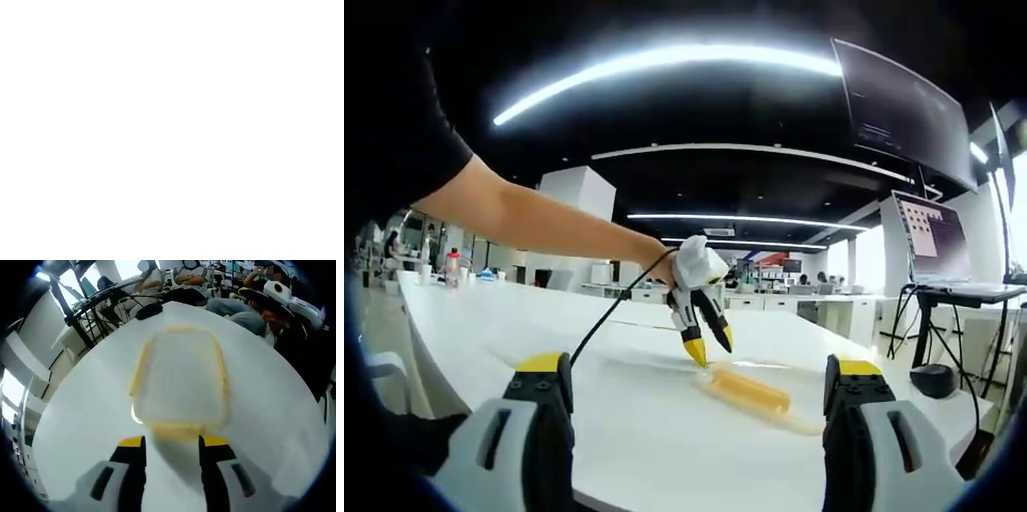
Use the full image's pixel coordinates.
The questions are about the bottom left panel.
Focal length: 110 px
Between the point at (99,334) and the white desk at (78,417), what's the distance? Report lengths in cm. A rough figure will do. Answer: Approximately 236 centimetres
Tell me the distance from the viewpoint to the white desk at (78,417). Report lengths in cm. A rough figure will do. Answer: Approximately 18 centimetres
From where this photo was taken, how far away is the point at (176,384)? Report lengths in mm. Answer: Approximately 173 millimetres
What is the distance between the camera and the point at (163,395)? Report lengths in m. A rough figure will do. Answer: Approximately 0.17 metres
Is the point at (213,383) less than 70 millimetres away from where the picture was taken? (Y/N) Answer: N
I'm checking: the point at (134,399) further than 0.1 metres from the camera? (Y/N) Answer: Y
